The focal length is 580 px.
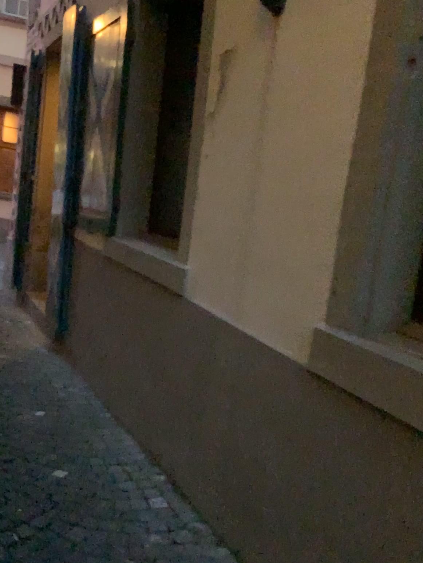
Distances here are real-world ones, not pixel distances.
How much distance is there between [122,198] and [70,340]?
145cm

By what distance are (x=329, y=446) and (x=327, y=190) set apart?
833 mm

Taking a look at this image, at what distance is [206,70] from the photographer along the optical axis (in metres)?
2.72

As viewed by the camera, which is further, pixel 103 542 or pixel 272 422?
pixel 103 542

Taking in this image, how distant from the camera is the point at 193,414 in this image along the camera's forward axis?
268cm

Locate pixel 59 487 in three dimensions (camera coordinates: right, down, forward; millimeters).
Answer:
(-696, 947, 2672)

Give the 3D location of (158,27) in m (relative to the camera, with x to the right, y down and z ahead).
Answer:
(-0.33, -1.59, 3.64)

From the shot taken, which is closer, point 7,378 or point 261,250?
point 261,250

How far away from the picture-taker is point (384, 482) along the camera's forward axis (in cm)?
162

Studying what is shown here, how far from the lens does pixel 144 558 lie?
7.28ft

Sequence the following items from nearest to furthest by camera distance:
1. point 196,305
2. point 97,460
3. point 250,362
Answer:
1. point 250,362
2. point 196,305
3. point 97,460

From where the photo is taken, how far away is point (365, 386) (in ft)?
5.60

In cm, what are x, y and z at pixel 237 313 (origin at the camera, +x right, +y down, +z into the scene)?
(11, 13, 243)

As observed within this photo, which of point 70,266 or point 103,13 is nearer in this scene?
point 103,13

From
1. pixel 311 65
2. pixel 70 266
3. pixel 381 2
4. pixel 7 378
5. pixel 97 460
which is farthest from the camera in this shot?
pixel 70 266

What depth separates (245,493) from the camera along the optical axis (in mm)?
2259

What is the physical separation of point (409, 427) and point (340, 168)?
32.4 inches

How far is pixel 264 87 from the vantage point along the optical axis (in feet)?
7.59

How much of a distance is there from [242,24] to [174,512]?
7.04 ft

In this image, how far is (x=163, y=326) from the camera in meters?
3.05

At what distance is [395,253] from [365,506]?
747 millimetres

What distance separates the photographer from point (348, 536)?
5.69ft

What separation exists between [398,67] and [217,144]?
1093mm
